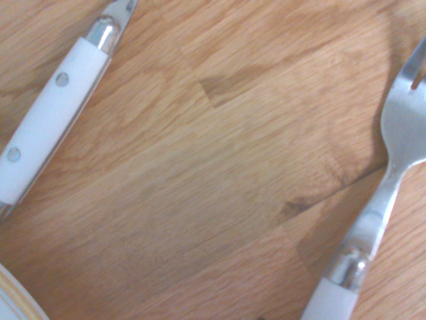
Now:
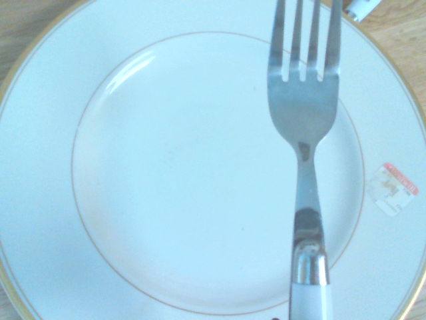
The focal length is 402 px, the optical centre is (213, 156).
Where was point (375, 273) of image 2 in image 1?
out of view
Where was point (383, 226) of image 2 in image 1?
out of view
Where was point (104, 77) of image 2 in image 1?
out of view
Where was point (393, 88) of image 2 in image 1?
out of view
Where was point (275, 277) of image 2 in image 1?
out of view
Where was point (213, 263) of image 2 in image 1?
out of view
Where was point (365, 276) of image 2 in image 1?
out of view
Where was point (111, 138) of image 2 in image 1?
out of view
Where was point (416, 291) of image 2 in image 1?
out of view
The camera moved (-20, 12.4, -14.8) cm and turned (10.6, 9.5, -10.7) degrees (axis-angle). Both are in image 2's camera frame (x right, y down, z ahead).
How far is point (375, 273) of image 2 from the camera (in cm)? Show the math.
In image 1: out of view, so can't triangulate
Depth by eye: about 22.4 cm
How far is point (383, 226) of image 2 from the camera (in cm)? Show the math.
In image 1: out of view, so can't triangulate
Depth by eye: about 23.3 cm
